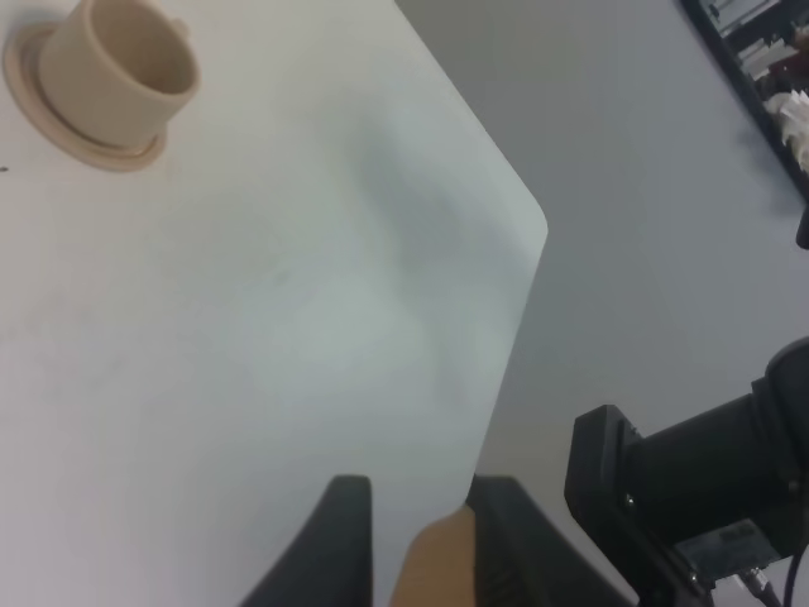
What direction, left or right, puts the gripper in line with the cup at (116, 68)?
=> Confirmed: left.
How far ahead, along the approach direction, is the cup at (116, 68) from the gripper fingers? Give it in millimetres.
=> Approx. 210 millimetres.
